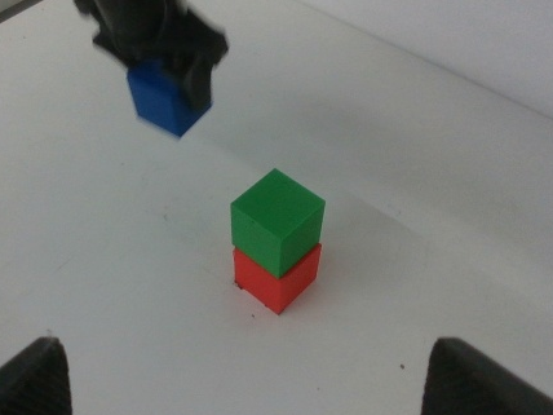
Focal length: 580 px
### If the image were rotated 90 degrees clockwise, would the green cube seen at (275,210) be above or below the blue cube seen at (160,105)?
Below

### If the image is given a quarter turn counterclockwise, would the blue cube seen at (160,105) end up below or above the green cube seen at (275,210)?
Below

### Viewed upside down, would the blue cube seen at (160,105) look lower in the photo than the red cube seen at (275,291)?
Yes

